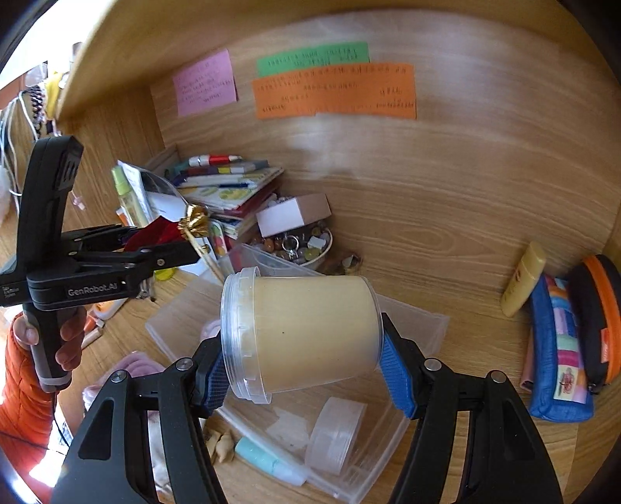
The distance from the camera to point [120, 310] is 0.331 m.
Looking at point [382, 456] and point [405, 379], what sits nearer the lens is point [405, 379].
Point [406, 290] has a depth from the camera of 0.303 m.
